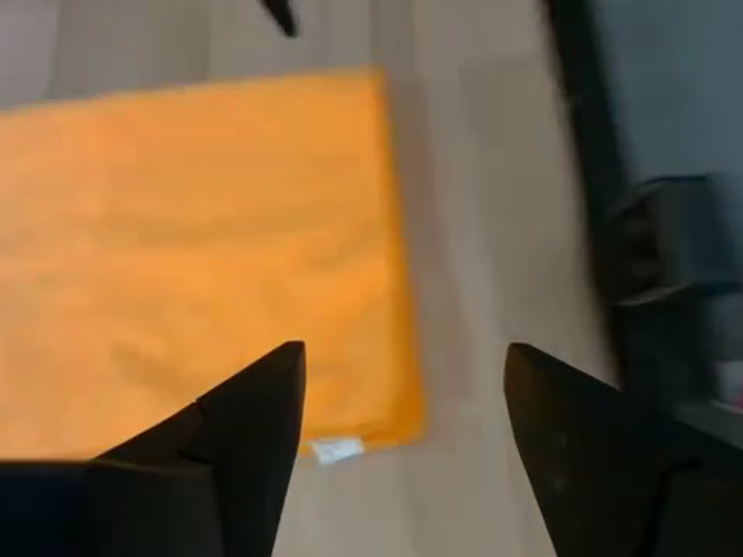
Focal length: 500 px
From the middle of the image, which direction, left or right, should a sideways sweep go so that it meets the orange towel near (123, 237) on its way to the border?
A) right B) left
B)
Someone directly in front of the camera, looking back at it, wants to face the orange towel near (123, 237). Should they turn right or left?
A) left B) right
B)
